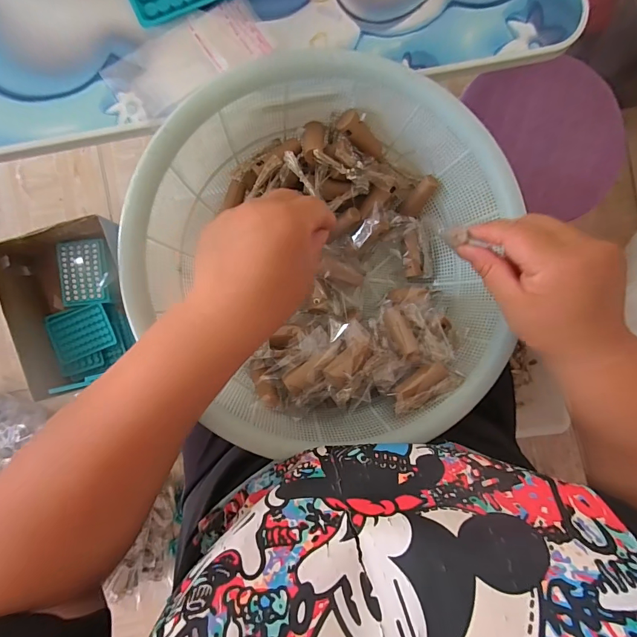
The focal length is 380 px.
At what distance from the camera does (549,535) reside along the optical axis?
0.189 meters

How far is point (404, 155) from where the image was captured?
38.7 centimetres

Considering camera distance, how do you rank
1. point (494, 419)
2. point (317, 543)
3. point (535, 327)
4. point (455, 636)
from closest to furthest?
1. point (455, 636)
2. point (317, 543)
3. point (535, 327)
4. point (494, 419)

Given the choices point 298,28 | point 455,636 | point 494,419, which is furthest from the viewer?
point 494,419

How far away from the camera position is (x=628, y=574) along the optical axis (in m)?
0.172

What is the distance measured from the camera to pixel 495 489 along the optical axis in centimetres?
21.9

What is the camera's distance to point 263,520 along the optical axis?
0.713 feet

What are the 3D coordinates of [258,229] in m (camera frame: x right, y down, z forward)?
(-0.037, -0.054, 0.229)

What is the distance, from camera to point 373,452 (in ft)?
0.838

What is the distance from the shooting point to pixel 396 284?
1.391 feet

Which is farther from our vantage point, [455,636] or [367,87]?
[367,87]

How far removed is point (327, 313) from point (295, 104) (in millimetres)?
196

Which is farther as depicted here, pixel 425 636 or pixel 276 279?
pixel 276 279

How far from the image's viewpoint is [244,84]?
0.301 meters

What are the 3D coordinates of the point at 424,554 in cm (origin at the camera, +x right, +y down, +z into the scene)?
(5.3, 11.9, 19.2)

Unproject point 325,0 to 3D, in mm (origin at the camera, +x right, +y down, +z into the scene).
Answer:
(6, -285, 340)

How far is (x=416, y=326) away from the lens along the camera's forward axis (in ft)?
1.149

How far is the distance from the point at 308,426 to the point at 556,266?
0.734 feet

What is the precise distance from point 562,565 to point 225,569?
0.163m

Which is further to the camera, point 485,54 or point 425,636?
point 485,54

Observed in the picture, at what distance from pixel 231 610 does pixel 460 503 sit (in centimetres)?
13.2

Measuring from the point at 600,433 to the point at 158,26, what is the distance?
0.475m

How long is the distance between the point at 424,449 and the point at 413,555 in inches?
2.96
